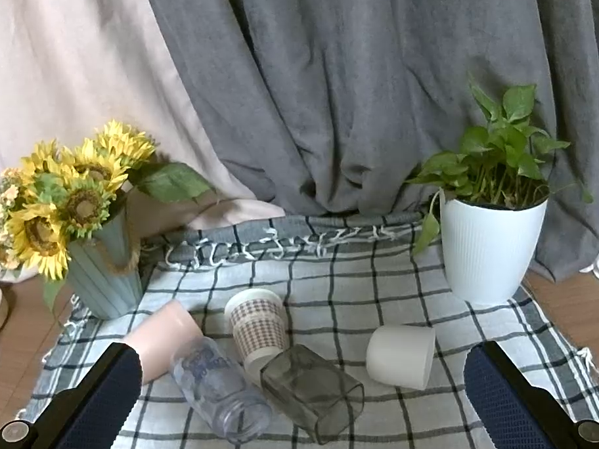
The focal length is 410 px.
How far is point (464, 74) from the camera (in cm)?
48.3
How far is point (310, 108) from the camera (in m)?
0.554
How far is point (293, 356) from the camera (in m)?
0.407
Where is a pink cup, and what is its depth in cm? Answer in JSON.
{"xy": [166, 331], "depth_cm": 44.8}
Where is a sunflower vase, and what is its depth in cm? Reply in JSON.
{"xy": [101, 279], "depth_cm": 52.2}
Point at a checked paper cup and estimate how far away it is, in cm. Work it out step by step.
Position in the image: (257, 329)
Opposite edges: (235, 343), (287, 324)
Apparent span = sqrt((287 - 235)^2 + (343 - 324)^2) = 55 px
True span ≈ 6.5 cm
Depth = focal length * true span / apparent span = 410 * 6.5 / 55 = 48.5 cm
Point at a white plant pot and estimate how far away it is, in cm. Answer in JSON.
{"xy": [490, 248], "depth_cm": 43.7}
